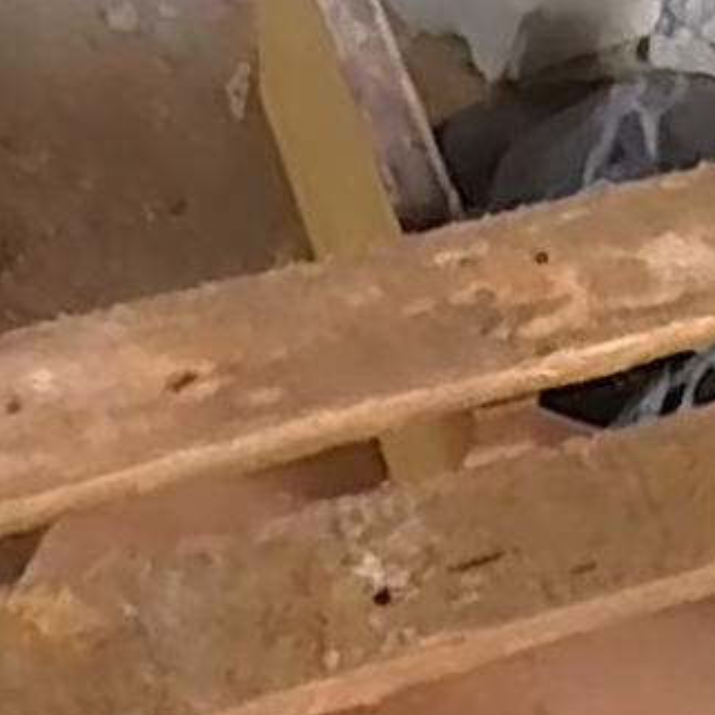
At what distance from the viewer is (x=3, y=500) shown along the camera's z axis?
428 millimetres

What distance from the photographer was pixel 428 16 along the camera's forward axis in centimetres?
100.7

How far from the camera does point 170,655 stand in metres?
0.40

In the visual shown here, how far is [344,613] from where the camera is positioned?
0.41 metres

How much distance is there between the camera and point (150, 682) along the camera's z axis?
0.40 metres

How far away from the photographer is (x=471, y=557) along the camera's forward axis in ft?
1.36

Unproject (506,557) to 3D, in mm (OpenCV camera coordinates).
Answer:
(36, 48, 415)

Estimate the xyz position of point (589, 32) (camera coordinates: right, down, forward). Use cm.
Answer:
(13.2, -18.6, 97.8)

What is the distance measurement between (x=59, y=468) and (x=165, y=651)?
5.9 centimetres

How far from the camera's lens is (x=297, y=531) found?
1.383 feet

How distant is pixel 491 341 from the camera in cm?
45.6

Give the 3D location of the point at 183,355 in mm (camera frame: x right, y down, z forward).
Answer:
(-44, -1, 448)

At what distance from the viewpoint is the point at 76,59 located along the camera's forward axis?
0.99m
